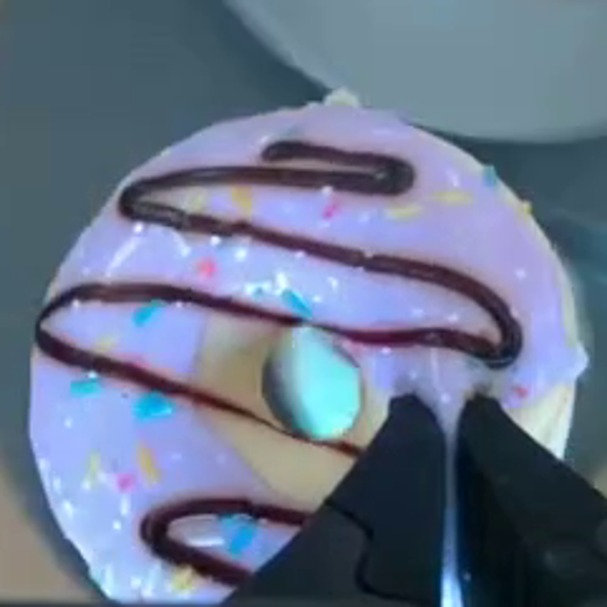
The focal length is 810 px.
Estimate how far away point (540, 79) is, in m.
0.271
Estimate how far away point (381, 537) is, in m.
0.068
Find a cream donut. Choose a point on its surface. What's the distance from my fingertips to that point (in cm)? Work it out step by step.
Where the fingertips would meet: at (452, 458), depth ~ 10.9 cm
Cream donut: at (313, 217), depth ~ 11.9 cm
Forward = object depth - fingertip depth = 11.9 - 10.9 = 1.0 cm
Right of the fingertips ~ -1.9 cm
Down from the fingertips ~ -3.3 cm
Total distance = sqrt(forward**2 + right**2 + down**2) = sqrt(1.0**2 + (-1.9)**2 + (-3.3)**2) = 3.9 cm
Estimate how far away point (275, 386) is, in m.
0.117
